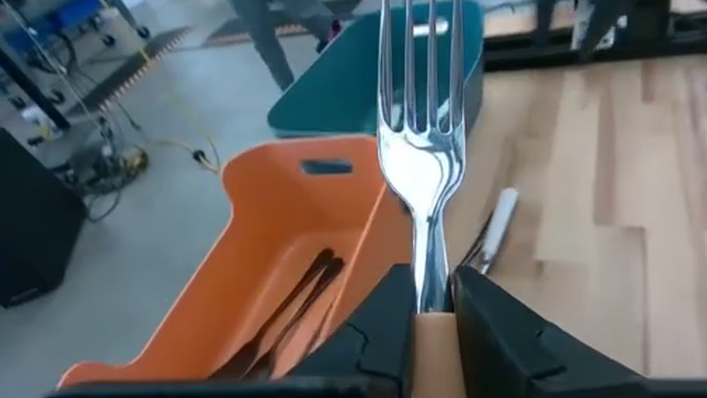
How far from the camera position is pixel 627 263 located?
0.35 m

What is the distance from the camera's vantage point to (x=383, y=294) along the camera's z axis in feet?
0.28

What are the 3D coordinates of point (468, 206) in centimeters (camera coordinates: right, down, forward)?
(12.0, 0.7, 46.3)

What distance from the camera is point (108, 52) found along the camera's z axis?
4.55m

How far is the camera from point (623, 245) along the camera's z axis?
1.204 feet

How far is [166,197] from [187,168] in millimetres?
227

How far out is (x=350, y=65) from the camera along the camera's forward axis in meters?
0.61

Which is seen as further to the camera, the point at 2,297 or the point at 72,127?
the point at 72,127

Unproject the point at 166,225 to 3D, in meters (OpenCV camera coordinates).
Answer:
(-0.877, 0.127, 2.229)

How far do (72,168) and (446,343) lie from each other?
329.2cm

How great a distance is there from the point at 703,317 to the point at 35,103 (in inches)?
144.53

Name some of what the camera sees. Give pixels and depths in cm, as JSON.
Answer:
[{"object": "orange-handled fork", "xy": [423, 132], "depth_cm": 12.1}]

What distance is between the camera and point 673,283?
32.8 centimetres

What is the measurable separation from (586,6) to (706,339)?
1.684ft

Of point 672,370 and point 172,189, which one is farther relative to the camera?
point 172,189

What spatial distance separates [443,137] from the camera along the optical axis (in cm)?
11.9

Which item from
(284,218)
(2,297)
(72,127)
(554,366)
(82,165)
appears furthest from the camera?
(72,127)

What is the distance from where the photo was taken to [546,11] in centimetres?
21.4
